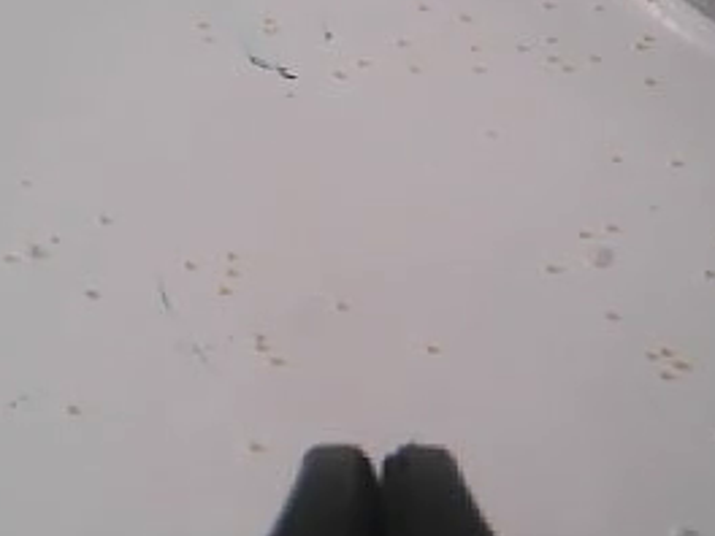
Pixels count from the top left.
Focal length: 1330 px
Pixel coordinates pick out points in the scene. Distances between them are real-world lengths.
Straight-line distance, the spot at pixel (667, 445) to the spot at pixel (307, 152): 10.4cm.
The scene depth at the spot at pixel (307, 152) is 30.0cm.
Measured from the camera, the spot at pixel (637, 87) is 30.5cm away.
The spot at pixel (231, 337) lies at a distance from the spot at pixel (47, 193) of about 6.0cm.
Looking through the camera, the spot at pixel (47, 193) is about 29.8cm away.
The distance between the lens and the spot at pixel (231, 337) is 27.1cm.
